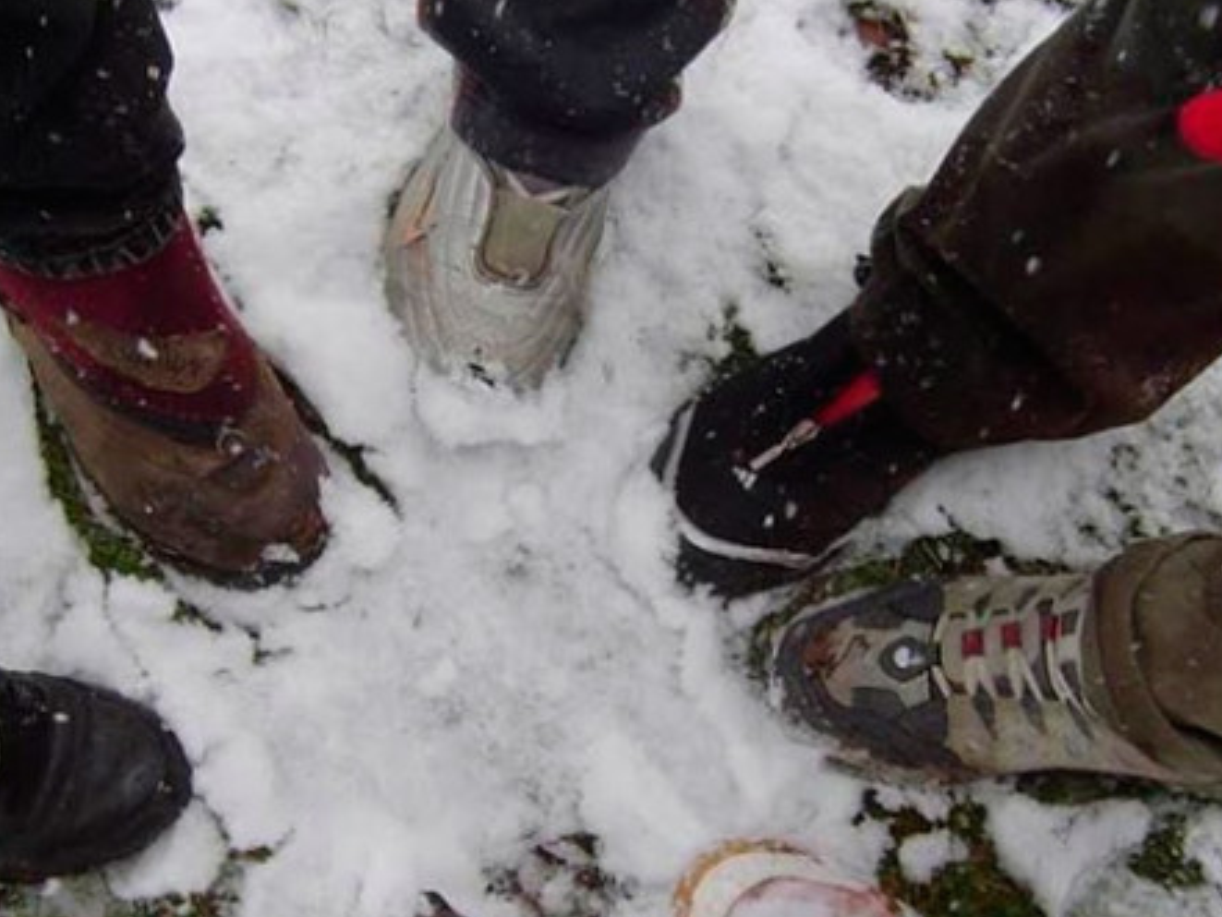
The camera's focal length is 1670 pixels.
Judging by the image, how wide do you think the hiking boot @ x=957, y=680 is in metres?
0.106
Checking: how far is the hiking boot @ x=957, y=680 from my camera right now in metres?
0.879
